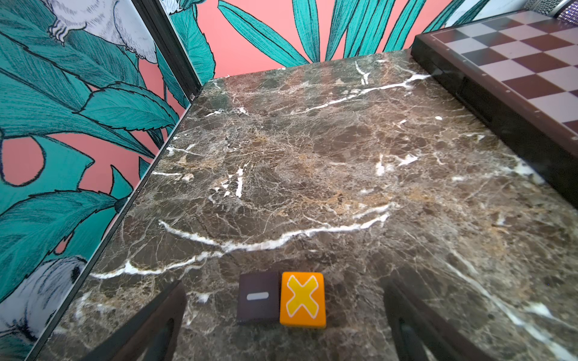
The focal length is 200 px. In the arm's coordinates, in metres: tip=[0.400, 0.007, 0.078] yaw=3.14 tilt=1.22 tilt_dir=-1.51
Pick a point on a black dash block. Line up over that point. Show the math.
Black dash block: at (257, 297)
Spot straight below the gripper: (297, 310)
Offset right in the image ≈ -0.027 m
Offset up in the image ≈ 0.009 m
Image right, in the arm's axes = (cos(yaw), sin(yaw)) = (cos(3.14), sin(3.14)) = (-1.000, 0.002)
Image up, in the arm's axes = (-sin(yaw), cos(yaw)) = (-0.002, -1.000)
Move = offset right × image right + offset up × image up = -0.027 × (-1.000, 0.002) + 0.009 × (-0.002, -1.000) = (0.027, -0.009) m
Target = tip + move = (0.400, 0.007) + (0.027, -0.009) = (0.427, -0.002) m
Distance to move = √(0.027² + (-0.009)²) = 0.028 m
Already lined up (within 0.02 m)? 0.028 ≥ 0.02, so no
